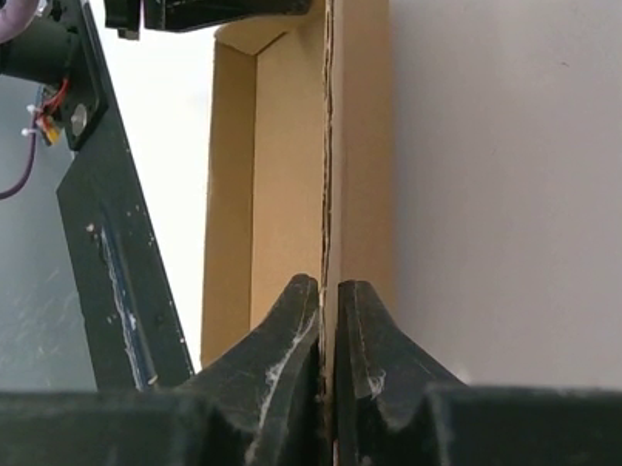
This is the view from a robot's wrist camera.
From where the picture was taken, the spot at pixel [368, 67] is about 26.3 cm away.
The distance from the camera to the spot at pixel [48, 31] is 57.4 cm.
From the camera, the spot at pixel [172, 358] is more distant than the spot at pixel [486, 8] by 17.4 cm.
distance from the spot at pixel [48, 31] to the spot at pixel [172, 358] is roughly 34.3 cm
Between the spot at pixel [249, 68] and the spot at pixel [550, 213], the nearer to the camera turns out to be the spot at pixel [550, 213].
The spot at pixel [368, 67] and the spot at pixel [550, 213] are 9.9 cm apart.
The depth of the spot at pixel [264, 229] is 35.4 cm.
